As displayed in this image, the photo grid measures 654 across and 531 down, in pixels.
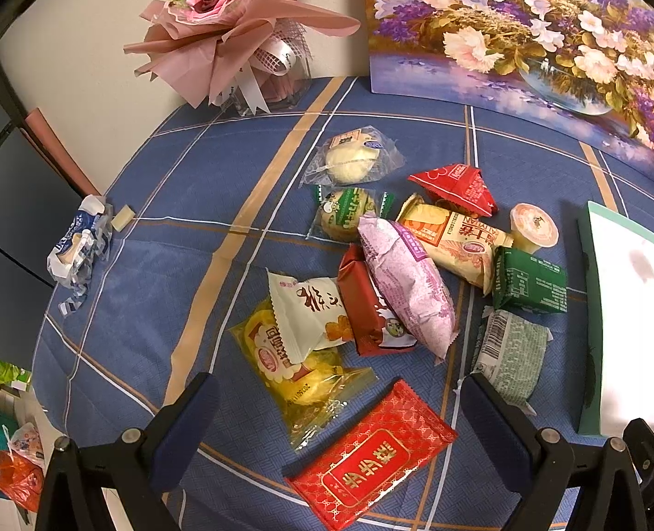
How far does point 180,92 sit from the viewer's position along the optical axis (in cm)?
29.0

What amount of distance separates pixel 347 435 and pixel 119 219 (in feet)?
1.43

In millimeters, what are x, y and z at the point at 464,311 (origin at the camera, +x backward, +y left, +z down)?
(-206, -110, 35)

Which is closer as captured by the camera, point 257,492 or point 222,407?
point 257,492

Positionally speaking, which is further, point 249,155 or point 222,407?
point 249,155

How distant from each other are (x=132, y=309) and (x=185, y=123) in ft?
1.39

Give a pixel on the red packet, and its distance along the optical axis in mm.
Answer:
(371, 455), 161 mm

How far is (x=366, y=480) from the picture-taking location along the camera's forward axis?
5.99 inches

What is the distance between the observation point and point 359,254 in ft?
0.68

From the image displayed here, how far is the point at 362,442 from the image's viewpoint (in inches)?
6.59

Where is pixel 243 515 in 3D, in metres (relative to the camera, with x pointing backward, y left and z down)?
(-0.152, 0.070, 0.196)

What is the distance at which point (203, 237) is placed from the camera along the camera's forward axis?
0.30 m

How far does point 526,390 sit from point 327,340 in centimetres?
14.3

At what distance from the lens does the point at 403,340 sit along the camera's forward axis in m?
0.18

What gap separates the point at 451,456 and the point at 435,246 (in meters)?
0.16

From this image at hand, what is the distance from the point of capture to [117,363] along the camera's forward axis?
242mm

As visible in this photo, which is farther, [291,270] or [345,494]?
[291,270]

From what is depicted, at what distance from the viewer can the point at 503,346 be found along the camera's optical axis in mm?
162
